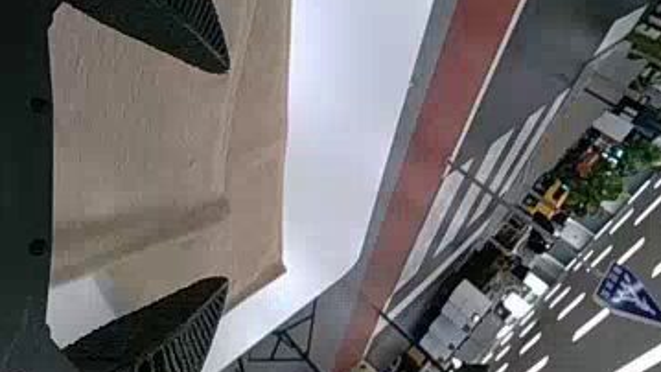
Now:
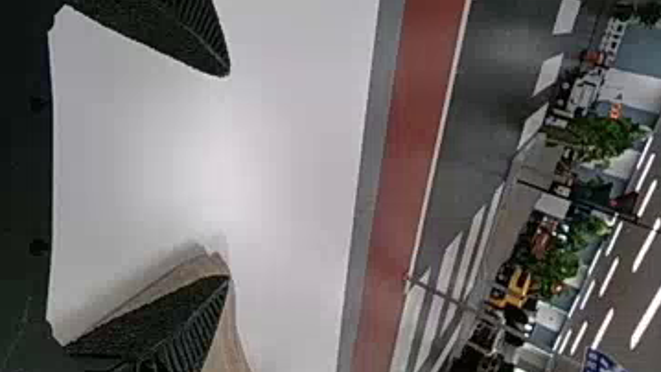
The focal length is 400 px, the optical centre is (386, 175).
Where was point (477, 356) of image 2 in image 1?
[496, 253]
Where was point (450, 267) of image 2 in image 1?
[493, 161]
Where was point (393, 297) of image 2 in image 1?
[430, 177]
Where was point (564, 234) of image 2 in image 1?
[615, 158]
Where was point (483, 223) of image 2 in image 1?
[538, 124]
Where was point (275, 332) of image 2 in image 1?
[323, 111]
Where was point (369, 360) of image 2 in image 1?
[396, 230]
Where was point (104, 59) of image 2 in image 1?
out of view
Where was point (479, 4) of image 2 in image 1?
out of view
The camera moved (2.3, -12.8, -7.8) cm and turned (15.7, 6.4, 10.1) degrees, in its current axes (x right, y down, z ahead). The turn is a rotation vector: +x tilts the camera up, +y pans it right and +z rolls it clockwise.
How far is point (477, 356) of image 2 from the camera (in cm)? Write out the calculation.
Same point in image 1: (496, 253)
Lens distortion: small
Without the rotation = (496, 253) rotated by (-15.7, -6.4, -10.1) degrees = (479, 353)
Parallax in y = 353 − 356 = -3 px, too small to triangulate
Depth by eye ≈ 906.4 cm
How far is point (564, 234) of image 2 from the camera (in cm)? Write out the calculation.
Same point in image 1: (615, 158)
Lens distortion: small
Without the rotation = (615, 158) rotated by (-15.7, -6.4, -10.1) degrees = (565, 232)
Parallax in y = 232 − 234 = -2 px, too small to triangulate
Depth by eye ≈ 1276.1 cm
